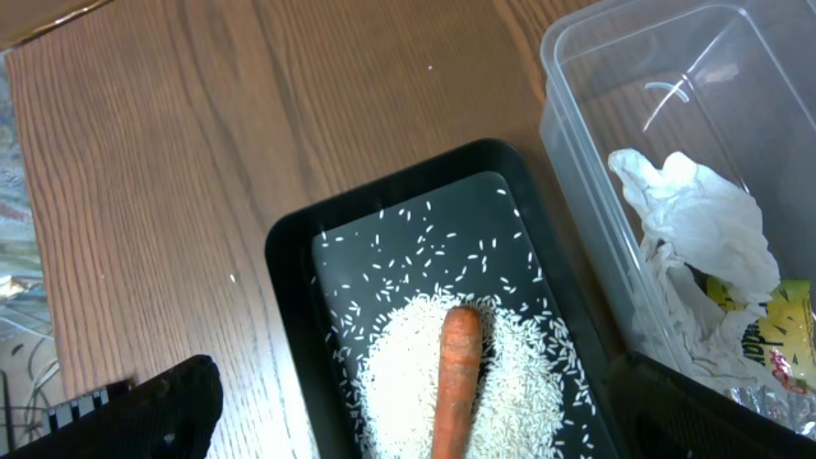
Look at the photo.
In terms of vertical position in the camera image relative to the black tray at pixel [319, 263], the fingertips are further down.
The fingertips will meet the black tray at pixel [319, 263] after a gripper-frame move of 70 millimeters left, 91 millimeters down and 204 millimeters forward.
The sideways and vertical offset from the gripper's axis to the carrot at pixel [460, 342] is 32 millimeters right and 110 millimeters down.
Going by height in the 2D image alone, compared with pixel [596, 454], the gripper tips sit higher.
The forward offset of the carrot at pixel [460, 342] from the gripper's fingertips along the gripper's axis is 137 millimeters.
